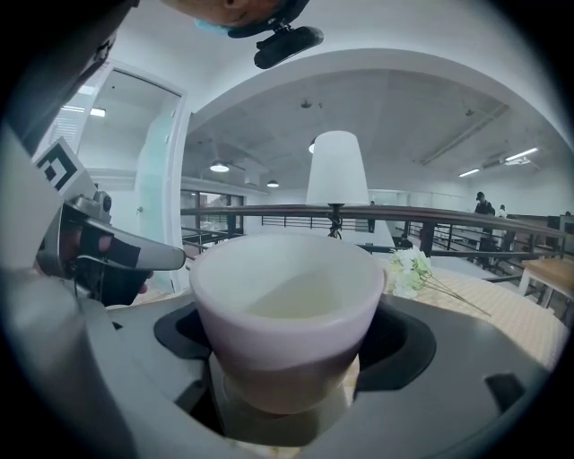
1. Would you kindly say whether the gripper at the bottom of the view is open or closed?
The gripper is open, with its jaws spread apart.
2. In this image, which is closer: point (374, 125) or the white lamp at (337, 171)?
the white lamp at (337, 171)
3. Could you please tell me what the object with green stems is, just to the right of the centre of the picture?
It is a bunch of white flowers.
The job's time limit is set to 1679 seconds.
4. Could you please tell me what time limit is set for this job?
1679 seconds
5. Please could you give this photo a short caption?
Pale cup seen from a robot gripper
